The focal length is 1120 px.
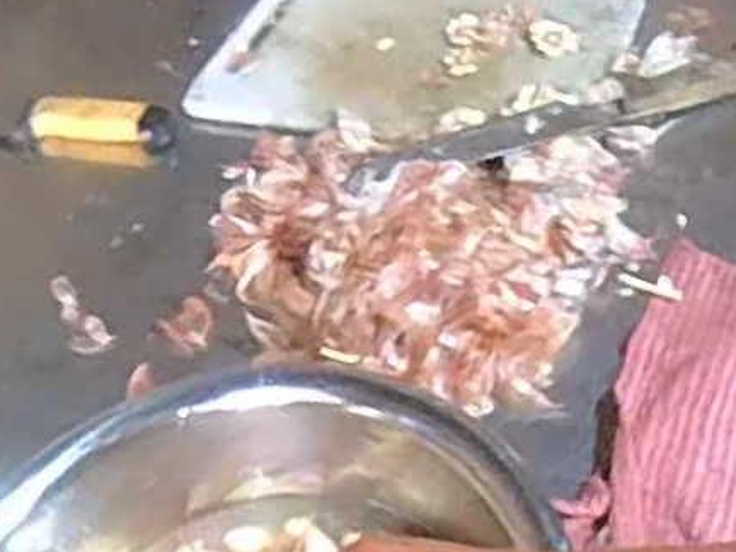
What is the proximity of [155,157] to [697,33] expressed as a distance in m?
0.450

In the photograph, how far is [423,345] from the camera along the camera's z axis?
680mm

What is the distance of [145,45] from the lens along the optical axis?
44.11 inches

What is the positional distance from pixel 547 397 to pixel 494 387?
32 millimetres

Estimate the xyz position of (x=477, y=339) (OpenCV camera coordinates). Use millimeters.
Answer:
(67, 38, 679)

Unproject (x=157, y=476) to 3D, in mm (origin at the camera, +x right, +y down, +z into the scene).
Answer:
(-111, 105, 609)

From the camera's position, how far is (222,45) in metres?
0.969

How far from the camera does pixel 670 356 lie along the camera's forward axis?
2.179 ft

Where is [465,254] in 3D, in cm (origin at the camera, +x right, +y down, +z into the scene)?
(6.3, -1.4, 71.4)

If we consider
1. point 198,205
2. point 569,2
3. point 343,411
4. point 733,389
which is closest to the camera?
point 343,411

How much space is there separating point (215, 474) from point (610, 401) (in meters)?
0.226

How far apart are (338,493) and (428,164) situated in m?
0.252

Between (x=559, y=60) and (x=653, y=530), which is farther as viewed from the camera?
(x=559, y=60)

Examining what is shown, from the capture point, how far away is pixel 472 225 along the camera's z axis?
0.732 meters

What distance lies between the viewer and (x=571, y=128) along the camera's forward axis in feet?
2.638

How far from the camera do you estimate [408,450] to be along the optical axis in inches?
22.15

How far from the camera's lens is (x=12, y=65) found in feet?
3.283

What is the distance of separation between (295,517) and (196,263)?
0.253m

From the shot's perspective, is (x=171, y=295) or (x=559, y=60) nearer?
(x=171, y=295)

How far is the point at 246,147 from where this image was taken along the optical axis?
2.901 ft

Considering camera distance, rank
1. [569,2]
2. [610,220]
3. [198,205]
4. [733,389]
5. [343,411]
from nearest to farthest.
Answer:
[343,411] → [733,389] → [610,220] → [198,205] → [569,2]

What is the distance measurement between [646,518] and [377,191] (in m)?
0.274

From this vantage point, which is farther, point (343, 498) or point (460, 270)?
point (460, 270)
